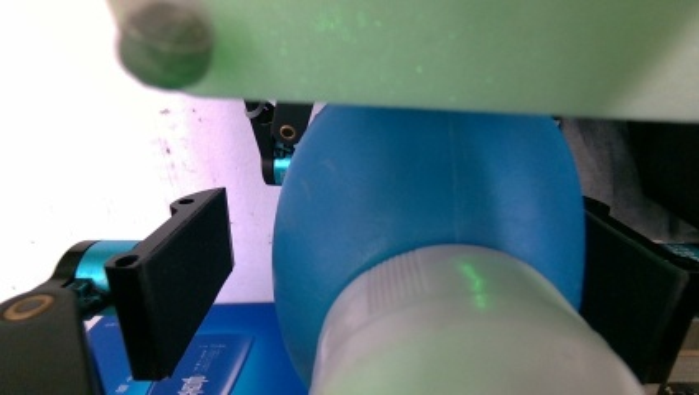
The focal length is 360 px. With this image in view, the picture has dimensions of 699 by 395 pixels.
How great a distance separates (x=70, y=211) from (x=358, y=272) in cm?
34.3

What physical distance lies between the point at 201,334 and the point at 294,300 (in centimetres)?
26.7

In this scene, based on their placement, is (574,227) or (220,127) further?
(220,127)

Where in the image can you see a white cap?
(460,328)

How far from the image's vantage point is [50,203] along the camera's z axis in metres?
0.30

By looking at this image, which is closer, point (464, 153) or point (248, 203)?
point (464, 153)

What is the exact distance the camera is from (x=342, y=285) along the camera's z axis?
0.218ft

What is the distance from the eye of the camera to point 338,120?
2.72 inches

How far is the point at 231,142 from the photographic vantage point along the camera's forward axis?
11.31 inches

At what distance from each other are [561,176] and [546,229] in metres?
0.01

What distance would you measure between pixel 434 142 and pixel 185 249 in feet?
0.21

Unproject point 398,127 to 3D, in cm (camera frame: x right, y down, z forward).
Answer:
(0.9, -1.3, 6.6)

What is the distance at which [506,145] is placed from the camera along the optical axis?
0.209 ft

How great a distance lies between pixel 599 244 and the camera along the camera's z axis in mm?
85

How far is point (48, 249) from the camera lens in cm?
31.9

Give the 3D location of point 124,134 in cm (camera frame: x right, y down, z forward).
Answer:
(-18.0, -5.0, 28.6)

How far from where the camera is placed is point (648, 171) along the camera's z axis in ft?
1.12

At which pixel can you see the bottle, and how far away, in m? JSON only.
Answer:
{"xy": [429, 190], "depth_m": 0.063}
